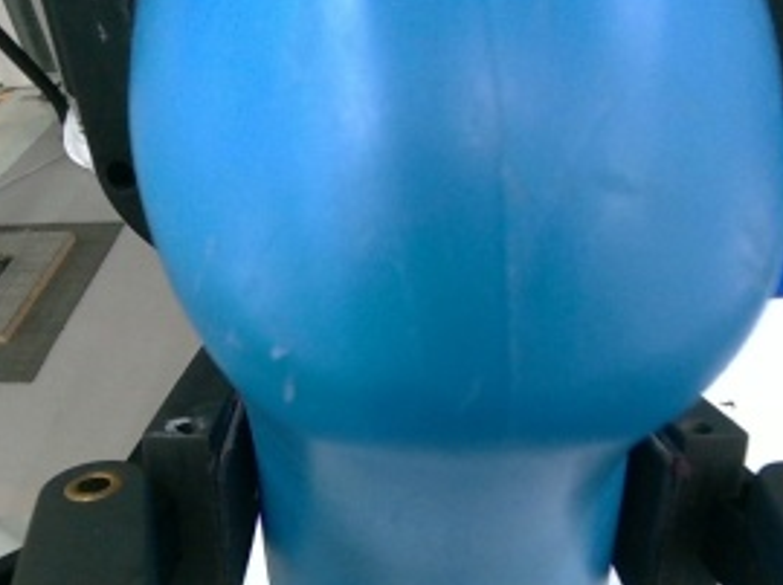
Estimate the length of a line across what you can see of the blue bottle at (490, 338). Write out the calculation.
Actual size ~ 4.4 cm
Edges: (204, 338), (740, 338)
Size in the image = 740 - 204 = 536 px
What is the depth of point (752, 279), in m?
0.048
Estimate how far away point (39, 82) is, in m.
2.055
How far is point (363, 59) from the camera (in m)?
0.042
